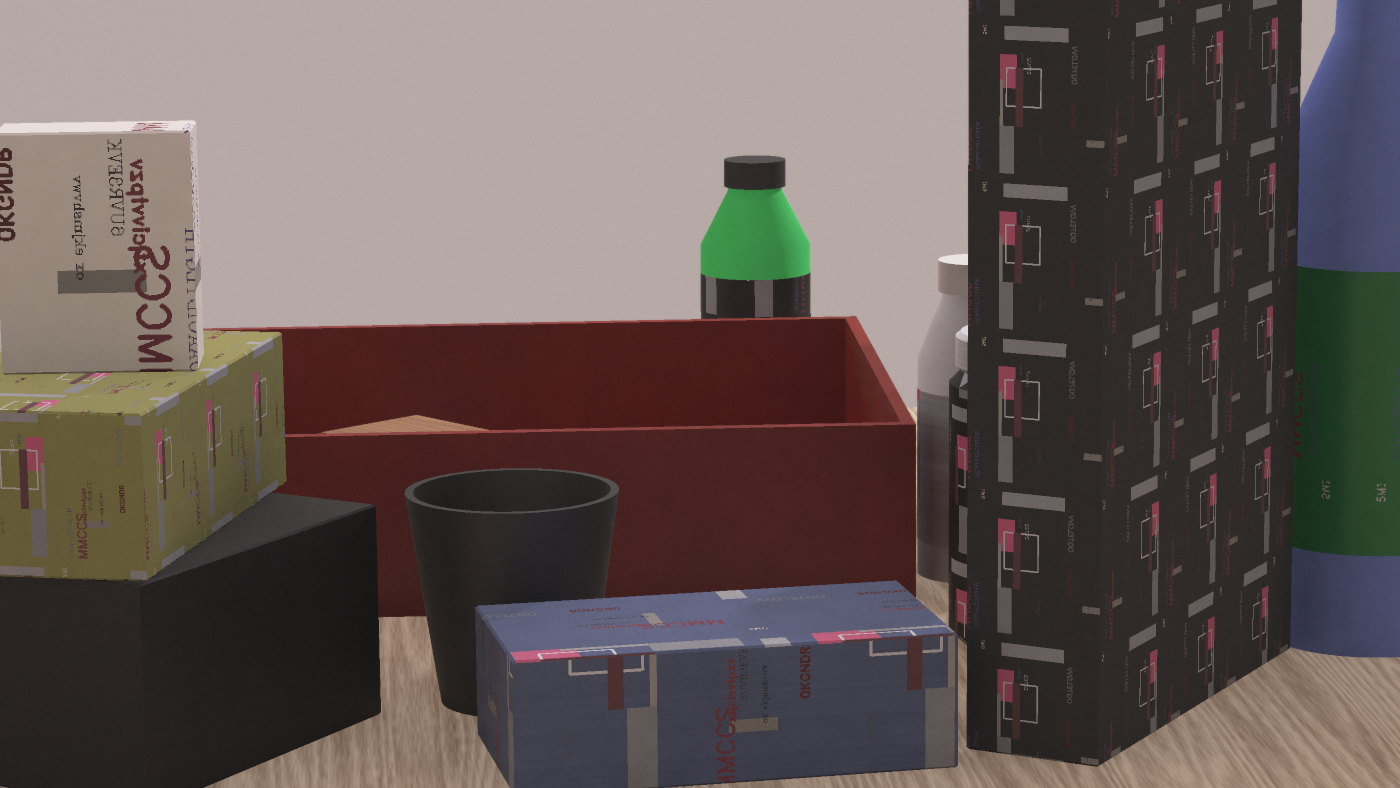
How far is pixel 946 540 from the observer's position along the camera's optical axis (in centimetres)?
166.3

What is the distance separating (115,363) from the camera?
1403mm

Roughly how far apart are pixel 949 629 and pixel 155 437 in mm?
282

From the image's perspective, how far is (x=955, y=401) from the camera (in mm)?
1540

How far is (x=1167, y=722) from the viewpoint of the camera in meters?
1.447

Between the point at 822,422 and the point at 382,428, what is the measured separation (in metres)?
0.249

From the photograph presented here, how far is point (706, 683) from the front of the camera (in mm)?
1371

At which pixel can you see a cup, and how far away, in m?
[503, 553], 1.443 m

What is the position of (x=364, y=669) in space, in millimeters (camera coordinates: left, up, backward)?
(122, -100, -1460)

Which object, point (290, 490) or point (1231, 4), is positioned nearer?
point (1231, 4)

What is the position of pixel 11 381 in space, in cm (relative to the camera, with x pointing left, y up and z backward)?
(23.9, 0.4, -139.1)

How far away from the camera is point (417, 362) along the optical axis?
1857 mm

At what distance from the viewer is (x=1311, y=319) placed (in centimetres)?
152.5

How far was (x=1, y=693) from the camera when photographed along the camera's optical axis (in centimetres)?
137.6

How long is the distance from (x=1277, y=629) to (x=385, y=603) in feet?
1.173

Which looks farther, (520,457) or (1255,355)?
(520,457)

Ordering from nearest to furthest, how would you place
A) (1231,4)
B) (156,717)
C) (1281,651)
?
(156,717), (1231,4), (1281,651)

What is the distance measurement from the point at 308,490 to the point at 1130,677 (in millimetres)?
370
